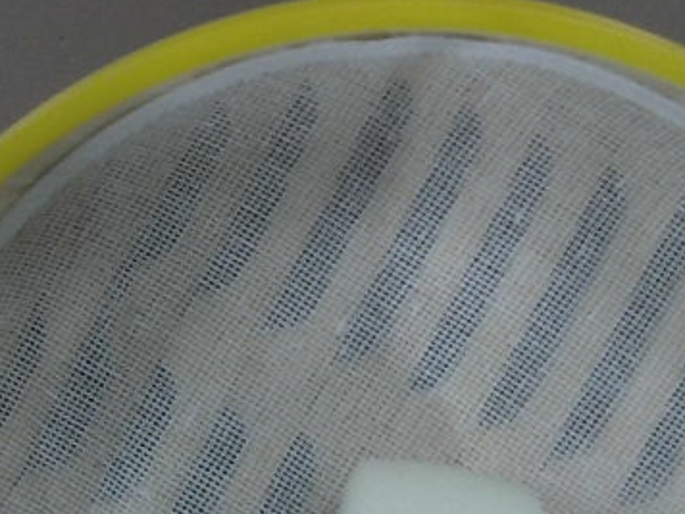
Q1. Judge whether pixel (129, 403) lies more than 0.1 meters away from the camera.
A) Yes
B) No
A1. A

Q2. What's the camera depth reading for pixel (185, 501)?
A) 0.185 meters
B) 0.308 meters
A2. A

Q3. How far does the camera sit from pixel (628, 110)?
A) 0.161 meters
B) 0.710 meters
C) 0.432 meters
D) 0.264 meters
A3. A

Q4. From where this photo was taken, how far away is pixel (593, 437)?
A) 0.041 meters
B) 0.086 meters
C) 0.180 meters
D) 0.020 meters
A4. C

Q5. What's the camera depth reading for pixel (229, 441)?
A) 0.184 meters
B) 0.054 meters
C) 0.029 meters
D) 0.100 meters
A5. A

